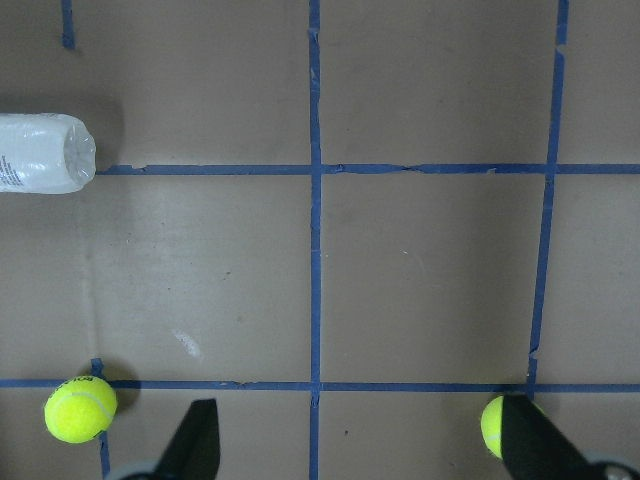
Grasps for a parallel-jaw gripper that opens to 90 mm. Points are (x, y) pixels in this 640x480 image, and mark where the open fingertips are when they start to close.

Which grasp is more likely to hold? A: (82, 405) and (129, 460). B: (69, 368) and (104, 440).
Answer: B

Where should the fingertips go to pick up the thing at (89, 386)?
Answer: [[52, 378], [115, 433]]

